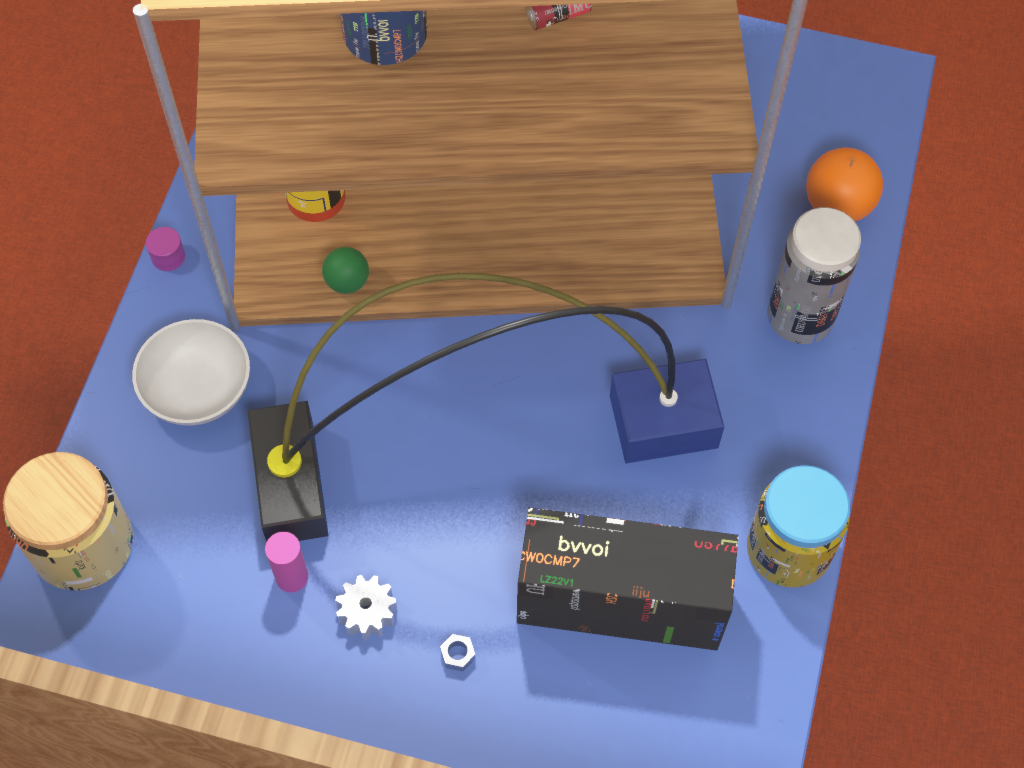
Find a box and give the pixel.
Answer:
(626, 578)

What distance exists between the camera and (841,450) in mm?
1461

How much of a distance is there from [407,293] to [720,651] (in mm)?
433

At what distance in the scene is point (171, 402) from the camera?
4.839ft

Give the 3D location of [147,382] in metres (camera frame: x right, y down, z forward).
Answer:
(-0.326, -0.001, 1.472)

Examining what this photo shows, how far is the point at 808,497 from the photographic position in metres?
1.329

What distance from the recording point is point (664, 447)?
143.6cm

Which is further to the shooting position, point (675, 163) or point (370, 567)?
point (370, 567)

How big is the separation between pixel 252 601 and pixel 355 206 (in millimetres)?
396

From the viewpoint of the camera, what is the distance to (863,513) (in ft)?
7.572

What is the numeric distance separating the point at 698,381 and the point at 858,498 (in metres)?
0.953

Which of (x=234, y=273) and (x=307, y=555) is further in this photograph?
(x=234, y=273)

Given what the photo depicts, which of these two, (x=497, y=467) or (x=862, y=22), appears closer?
(x=497, y=467)

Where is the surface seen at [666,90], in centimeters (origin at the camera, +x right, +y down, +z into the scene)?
(12.7, -24.2, 135.7)

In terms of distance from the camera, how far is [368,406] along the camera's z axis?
58.21 inches

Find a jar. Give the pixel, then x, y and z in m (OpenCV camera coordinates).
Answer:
[67,521], at (-0.355, 0.110, 1.315)

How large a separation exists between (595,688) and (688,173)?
1.409 feet

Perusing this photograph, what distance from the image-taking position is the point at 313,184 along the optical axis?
1316 mm

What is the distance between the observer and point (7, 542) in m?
2.282
